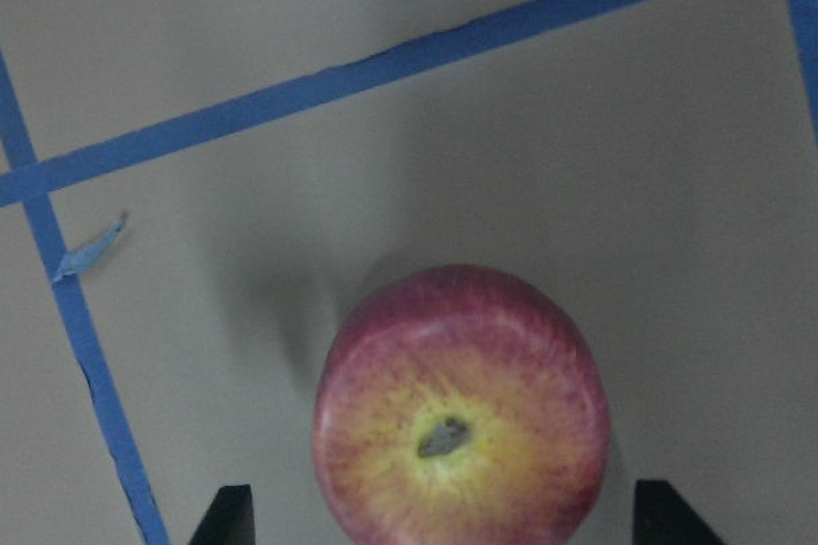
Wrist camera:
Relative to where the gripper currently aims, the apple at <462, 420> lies 0.5 cm to the right and 2.1 cm up.
